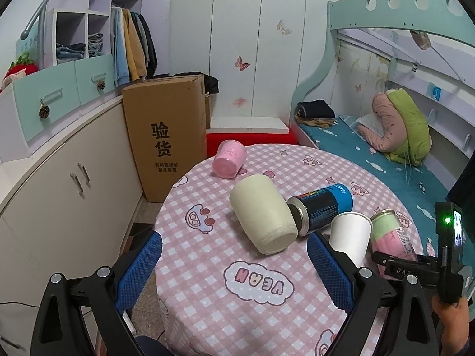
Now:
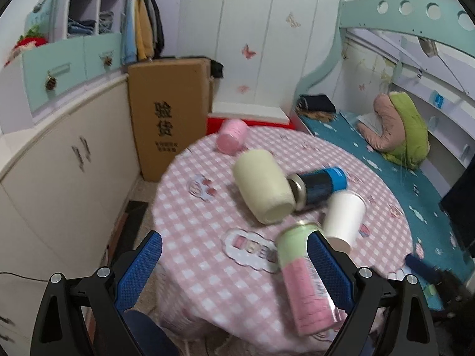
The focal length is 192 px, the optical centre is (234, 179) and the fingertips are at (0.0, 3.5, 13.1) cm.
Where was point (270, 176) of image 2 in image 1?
[269, 204]
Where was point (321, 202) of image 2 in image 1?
[326, 224]
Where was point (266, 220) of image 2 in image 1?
[267, 251]
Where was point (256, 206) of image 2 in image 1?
[256, 238]
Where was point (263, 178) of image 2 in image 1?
[261, 207]
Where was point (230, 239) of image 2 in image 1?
[232, 273]
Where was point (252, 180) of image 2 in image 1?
[250, 210]
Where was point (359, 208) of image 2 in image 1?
[366, 229]
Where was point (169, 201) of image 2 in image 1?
[167, 235]
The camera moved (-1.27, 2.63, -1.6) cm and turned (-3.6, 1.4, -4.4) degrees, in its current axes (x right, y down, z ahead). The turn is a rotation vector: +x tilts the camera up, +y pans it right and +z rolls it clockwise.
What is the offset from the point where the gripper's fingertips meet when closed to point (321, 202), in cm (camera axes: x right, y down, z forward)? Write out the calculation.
In image 1: (326, 224)
Lens distortion: too large to triangulate
Estimated depth ≈ 29.1 cm
Right of the camera ≈ 14.4 cm
Down from the camera ≈ 3.8 cm
Offset = (right, down, depth) - fingertips = (14.4, 3.8, 29.1) - (0.0, 3.5, 13.1) = (14.4, 0.3, 16.0) cm
Between the fingers? no
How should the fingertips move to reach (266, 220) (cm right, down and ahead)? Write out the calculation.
In image 1: (267, 251)
Lens distortion: too large to triangulate
Estimated depth ≈ 26.3 cm
Right of the camera ≈ 4.5 cm
Down from the camera ≈ 5.8 cm
Offset = (right, down, depth) - fingertips = (4.5, 5.8, 26.3) - (0.0, 3.5, 13.1) = (4.5, 2.3, 13.2) cm
Between the fingers? no
